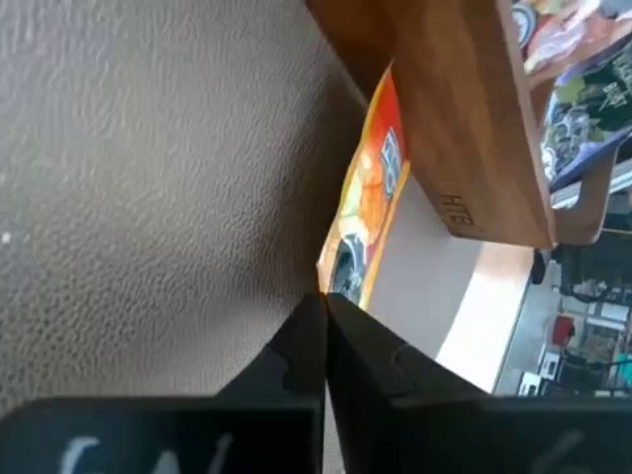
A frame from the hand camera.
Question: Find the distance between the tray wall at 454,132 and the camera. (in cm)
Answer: 15.1 centimetres.

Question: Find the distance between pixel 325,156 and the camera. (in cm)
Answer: 13.3 centimetres.

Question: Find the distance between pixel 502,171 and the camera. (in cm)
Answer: 16.4 centimetres.

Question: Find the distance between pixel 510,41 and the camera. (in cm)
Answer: 11.1 centimetres.

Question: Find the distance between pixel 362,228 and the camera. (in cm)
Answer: 12.8 centimetres.

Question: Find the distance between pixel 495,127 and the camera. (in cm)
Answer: 14.2 centimetres.

